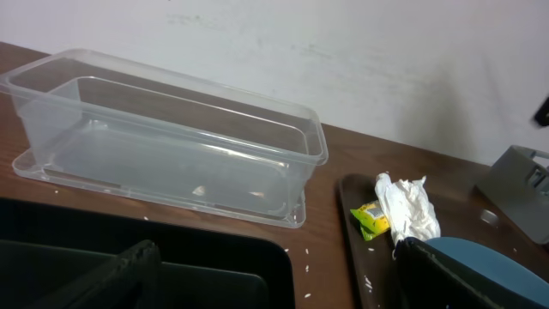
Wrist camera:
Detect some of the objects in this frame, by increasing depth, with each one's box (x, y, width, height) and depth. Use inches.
1. black plastic tray: [0, 199, 295, 109], 9.3 in
2. clear plastic container: [0, 50, 328, 177], 10.2 in
3. blue plate: [426, 237, 123, 70], 12.2 in
4. brown serving tray: [336, 174, 213, 135], 12.4 in
5. yellow green snack wrapper: [351, 201, 39, 40], 13.6 in
6. crumpled white tissue: [375, 173, 66, 72], 14.0 in

